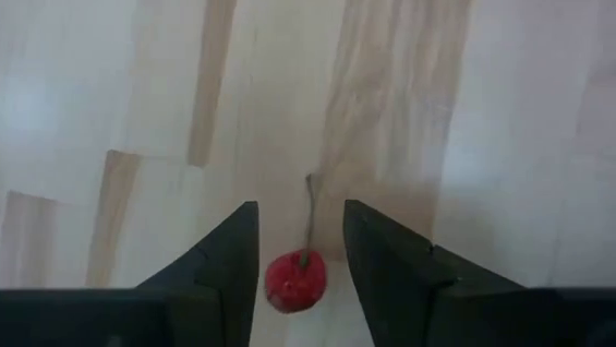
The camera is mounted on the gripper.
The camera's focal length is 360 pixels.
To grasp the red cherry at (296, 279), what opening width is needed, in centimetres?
2.1
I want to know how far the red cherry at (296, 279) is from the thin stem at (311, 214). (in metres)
0.027
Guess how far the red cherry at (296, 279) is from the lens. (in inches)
4.6
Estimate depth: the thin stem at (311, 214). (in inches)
5.3
